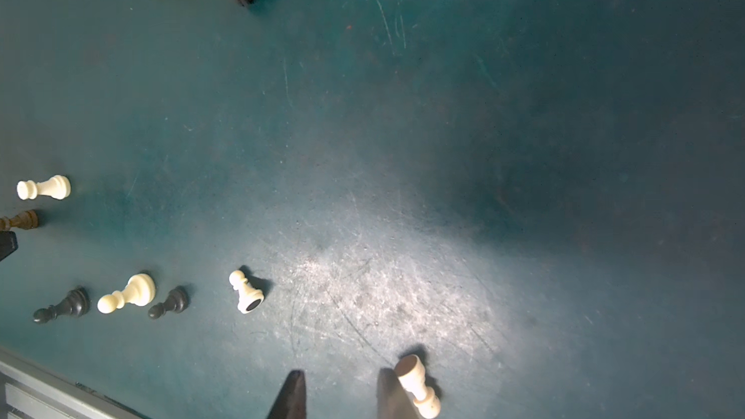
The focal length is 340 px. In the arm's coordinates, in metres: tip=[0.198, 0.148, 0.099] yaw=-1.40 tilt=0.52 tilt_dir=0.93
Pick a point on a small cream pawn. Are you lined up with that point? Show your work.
Small cream pawn: pixel (139, 292)
Spot straight below the gripper: (395, 287)
Offset right in the picture: about -0.180 m
Offset up in the picture: about -0.024 m
Picture right, in the arm's axes = (cos(yaw), sin(yaw)) = (cos(-1.40), sin(-1.40)) = (0.170, -0.985)
Picture up, in the arm's axes = (-sin(yaw), cos(yaw)) = (0.985, 0.170)
Move = offset right * picture right + offset up * picture up = -0.180 * (0.170, -0.985) + (-0.024) * (0.985, 0.170) = (-0.054, 0.173) m
Goal = tip + move = (0.198, 0.148) + (-0.054, 0.173) = (0.144, 0.321) m
Length of the move = sqrt((-0.054)^2 + 0.173^2) = 0.181 m
Lined up (within 0.02 m)? 0.181 >= 0.02, so no
